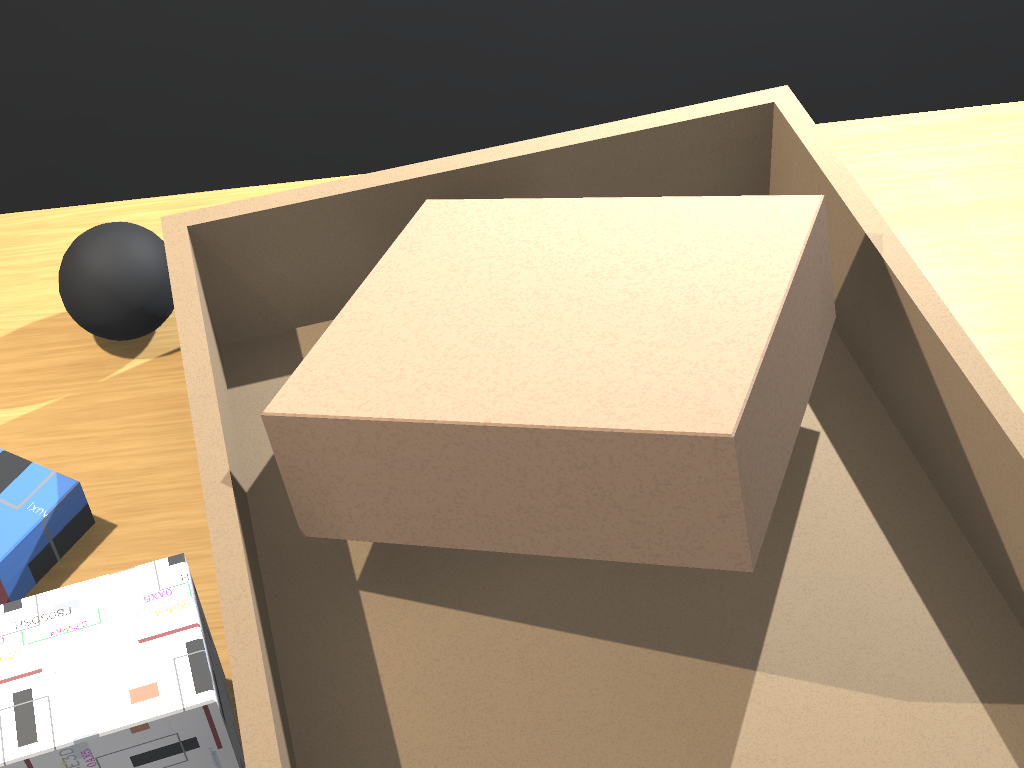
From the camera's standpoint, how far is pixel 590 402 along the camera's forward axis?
21.66 inches

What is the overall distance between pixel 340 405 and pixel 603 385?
0.325ft

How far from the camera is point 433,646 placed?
61.2 centimetres

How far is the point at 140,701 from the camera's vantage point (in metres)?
0.513

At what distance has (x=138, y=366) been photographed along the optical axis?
74.8 centimetres

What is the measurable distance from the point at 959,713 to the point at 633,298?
0.640 feet

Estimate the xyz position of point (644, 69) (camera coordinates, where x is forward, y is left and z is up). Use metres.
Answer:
(1.097, -0.093, 0.220)

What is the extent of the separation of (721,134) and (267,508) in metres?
0.276

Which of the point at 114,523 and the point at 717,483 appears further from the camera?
the point at 114,523

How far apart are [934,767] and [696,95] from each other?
0.655 meters

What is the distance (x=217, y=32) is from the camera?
1.049m

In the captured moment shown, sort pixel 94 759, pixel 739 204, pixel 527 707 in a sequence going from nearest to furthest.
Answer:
pixel 94 759, pixel 527 707, pixel 739 204

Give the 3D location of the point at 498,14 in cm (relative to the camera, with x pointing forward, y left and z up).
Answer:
(105.8, 0.9, 24.9)

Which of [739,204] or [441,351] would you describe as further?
[739,204]

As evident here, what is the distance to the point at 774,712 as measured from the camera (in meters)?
0.579

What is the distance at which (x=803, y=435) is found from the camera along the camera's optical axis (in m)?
0.679

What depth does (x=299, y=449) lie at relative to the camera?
0.591 metres

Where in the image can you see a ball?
(116, 281)
